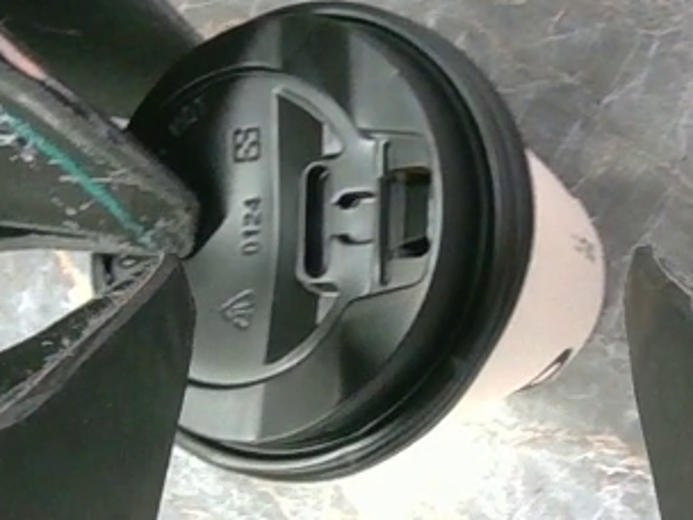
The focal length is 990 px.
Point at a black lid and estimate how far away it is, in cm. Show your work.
Pixel: (331, 124)
Edges: (305, 8), (381, 458)
Apparent size = √((381 − 305)² + (458 − 8)²) = 456 px
Physical size ≈ 8.1 cm
Distance from the camera = focal length × physical size ÷ apparent size = 990 × 8.1 ÷ 456 = 17.6 cm
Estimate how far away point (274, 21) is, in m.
0.18
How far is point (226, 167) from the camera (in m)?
0.19
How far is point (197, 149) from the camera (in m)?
0.19
